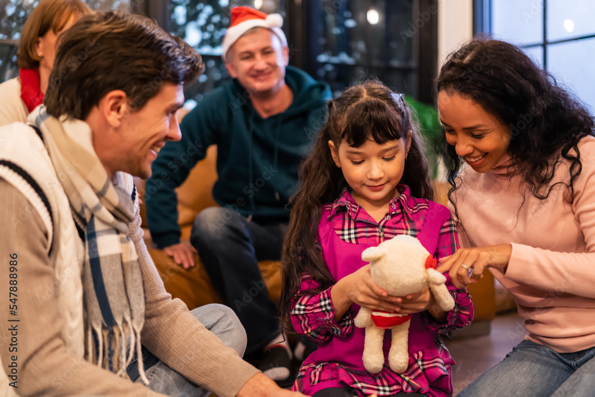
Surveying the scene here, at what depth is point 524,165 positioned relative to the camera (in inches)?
50.9

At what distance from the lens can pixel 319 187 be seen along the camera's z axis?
4.37ft

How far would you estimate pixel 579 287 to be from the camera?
1173mm

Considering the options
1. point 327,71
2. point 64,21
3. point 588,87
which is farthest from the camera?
point 327,71

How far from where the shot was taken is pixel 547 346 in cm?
128

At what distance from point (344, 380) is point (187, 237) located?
1.41 m

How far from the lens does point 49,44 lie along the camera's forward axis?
1.81 metres

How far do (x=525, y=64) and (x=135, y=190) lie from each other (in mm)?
971

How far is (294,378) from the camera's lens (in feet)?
6.42

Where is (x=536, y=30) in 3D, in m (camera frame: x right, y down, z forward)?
(1.49, -1.04, 3.28)

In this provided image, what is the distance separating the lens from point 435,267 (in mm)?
1048

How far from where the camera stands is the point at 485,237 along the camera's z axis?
1361mm

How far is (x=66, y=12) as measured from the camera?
1.79 meters

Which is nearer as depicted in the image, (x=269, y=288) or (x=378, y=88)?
(x=378, y=88)

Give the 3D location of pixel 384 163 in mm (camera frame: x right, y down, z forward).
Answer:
(196, -79, 1188)

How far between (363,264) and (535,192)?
1.50 ft

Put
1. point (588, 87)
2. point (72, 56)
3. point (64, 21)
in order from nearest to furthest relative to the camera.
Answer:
1. point (72, 56)
2. point (64, 21)
3. point (588, 87)

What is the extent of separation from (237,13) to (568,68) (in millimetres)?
2016

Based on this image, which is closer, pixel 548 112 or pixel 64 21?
pixel 548 112

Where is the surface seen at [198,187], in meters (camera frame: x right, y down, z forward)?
(-0.47, -0.05, 2.50)

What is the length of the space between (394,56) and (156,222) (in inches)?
96.9

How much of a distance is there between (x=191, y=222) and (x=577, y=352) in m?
1.72
